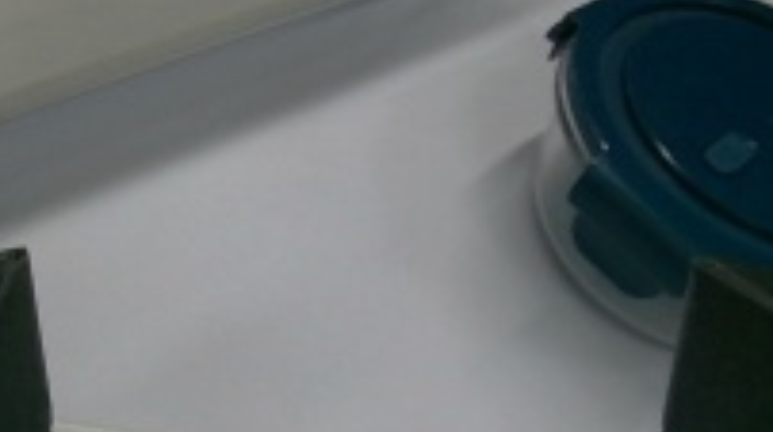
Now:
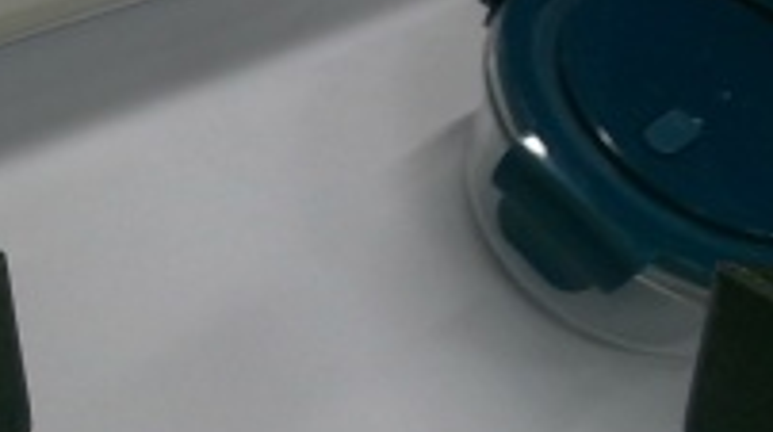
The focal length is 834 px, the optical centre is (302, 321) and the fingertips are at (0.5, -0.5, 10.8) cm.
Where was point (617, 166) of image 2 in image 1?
[681, 184]
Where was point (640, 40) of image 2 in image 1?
[698, 70]
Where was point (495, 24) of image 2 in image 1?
[563, 57]
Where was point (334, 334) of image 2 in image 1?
[425, 337]
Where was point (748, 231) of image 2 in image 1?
out of view
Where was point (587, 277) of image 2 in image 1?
[657, 284]
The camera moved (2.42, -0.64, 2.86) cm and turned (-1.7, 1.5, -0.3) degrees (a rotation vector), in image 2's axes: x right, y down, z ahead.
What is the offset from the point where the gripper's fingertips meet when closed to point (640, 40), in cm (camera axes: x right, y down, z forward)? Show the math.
In image 1: (698, 70)
Lens distortion: small
With the camera's turn undone = (698, 70) rotated by (1.7, -1.5, 0.3) degrees = (676, 48)
Parallax in x = 676 − 640 = 36 px
Pixels from centre = 676 − 302 = 374 px
Depth = (focal length × move right − pixels from centre × move ahead) / parallax = (834 × 2.42 − 374 × 2.86) / 36 = (2018.28 − 1069.64) / 36 = 948.64 / 36 = 26.4 cm
Right of the camera = (x − centre x) × depth / focal length = (640 − 302) × 26.4 / 834 = 10.7 cm
Down from the camera = (y − centre y) × depth / focal length = (40 − 321) × 26.4 / 834 = -8.9 cm
From the fingertips = (right, down, depth) − fingertips = (10.7, -8.9, 26.4) − (0.5, -0.5, 10.8) = (10.2, -8.4, 15.6) cm
If I closed now, would that point be between the fingertips? no
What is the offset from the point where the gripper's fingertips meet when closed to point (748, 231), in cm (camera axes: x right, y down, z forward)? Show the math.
In image 1: out of view, so can't triangulate
Estimated depth ≈ 23.1 cm
Right of the camera = (x − centre x) × depth / focal length = (748 − 302) × 23.1 / 834 = 12.4 cm
Down from the camera = (y − centre y) × depth / focal length = (231 − 321) × 23.1 / 834 = -2.5 cm
From the fingertips = (right, down, depth) − fingertips = (12.4, -2.5, 23.1) − (0.5, -0.5, 10.8) = (11.9, -2.0, 12.3) cm
If I closed now, would that point be between the fingertips? no
